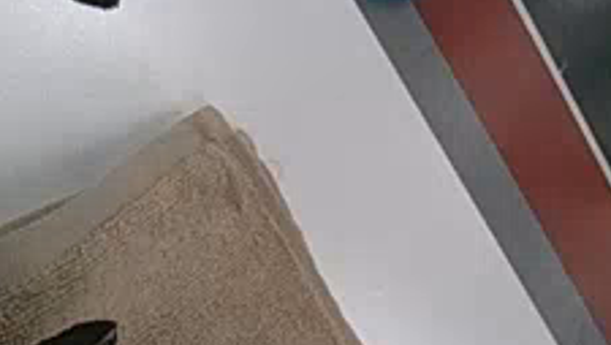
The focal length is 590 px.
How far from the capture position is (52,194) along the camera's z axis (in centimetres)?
22.6

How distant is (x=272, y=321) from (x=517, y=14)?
2695 millimetres

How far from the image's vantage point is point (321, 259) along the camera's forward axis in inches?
11.96

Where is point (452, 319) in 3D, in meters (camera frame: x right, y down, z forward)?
(0.091, 0.091, 0.359)

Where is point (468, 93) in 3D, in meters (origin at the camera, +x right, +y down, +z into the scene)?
(0.602, -0.290, 2.117)

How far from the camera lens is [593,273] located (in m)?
2.341

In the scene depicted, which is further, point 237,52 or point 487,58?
point 487,58

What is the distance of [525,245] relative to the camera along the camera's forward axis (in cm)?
205.9

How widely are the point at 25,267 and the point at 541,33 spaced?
2.910 meters

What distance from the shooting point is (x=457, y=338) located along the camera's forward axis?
1.175 feet

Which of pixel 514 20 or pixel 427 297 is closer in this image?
pixel 427 297

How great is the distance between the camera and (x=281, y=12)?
33.7cm

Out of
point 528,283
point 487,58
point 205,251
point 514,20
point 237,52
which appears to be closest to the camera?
point 205,251

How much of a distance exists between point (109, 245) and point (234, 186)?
0.067m

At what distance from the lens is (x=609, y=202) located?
2.682 m

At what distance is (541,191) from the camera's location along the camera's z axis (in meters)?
2.259

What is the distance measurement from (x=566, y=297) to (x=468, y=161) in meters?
0.679

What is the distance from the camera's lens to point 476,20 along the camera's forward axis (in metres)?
2.349

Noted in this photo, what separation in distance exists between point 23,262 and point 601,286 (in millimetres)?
2564

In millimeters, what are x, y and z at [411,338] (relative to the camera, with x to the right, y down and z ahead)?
(61, 94, 330)

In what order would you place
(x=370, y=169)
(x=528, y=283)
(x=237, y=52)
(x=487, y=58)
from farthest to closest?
(x=487, y=58) > (x=528, y=283) > (x=370, y=169) > (x=237, y=52)

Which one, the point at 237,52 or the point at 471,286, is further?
the point at 471,286

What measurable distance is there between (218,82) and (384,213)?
0.124m
